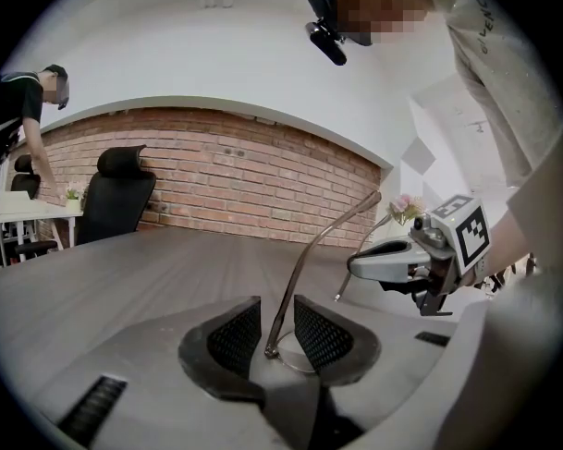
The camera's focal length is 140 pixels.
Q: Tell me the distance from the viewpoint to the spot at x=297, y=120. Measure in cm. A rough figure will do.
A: 66 cm
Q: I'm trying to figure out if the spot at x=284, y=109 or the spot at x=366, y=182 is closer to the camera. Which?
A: The spot at x=284, y=109
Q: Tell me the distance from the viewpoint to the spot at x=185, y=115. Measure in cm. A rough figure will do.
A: 58 cm
